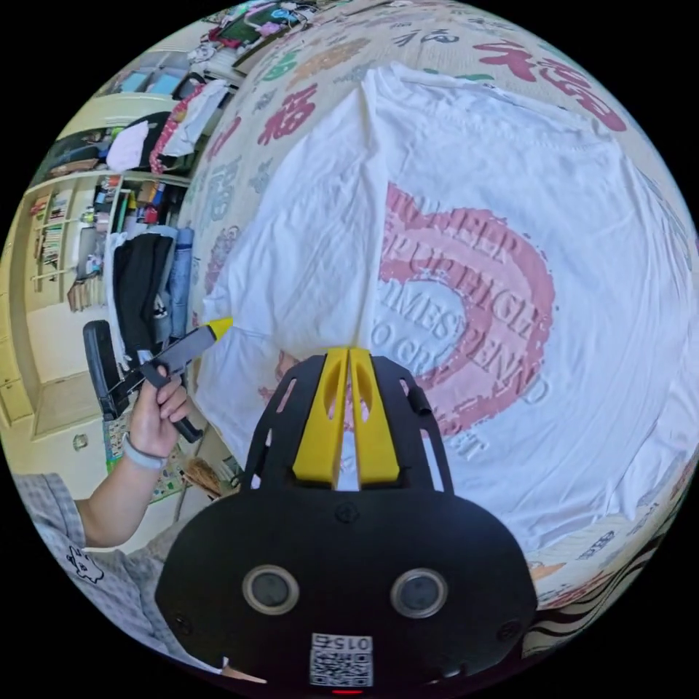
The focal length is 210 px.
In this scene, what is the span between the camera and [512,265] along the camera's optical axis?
0.314ft

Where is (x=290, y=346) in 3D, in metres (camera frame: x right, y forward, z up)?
(-0.064, 0.211, 0.010)

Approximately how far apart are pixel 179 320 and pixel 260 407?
359mm

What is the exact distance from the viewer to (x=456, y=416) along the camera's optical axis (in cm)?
13.3

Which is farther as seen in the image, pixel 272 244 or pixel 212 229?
pixel 212 229

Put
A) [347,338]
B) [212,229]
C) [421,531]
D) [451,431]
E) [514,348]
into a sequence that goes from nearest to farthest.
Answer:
[421,531], [514,348], [451,431], [347,338], [212,229]

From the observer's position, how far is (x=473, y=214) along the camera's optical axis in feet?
0.33

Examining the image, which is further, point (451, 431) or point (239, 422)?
point (239, 422)

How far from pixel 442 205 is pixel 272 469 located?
17.2 cm

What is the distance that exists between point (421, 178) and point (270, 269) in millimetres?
175

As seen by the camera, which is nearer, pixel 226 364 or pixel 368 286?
pixel 368 286

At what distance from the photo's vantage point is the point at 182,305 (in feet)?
1.27

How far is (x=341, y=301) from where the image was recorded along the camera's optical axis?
167 mm

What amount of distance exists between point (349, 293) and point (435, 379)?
9.4 centimetres

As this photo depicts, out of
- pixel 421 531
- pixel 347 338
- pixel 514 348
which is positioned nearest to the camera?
pixel 421 531

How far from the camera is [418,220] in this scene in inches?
4.75

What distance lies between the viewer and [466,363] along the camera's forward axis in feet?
0.41

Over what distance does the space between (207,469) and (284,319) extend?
3.865ft

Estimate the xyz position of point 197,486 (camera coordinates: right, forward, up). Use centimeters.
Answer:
(-82.9, 79.4, -70.2)

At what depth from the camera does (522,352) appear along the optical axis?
10.3cm

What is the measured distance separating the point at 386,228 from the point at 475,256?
6.7 centimetres

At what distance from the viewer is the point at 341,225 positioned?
153 millimetres

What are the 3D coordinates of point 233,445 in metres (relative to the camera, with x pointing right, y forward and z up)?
(-0.242, 0.361, -0.183)
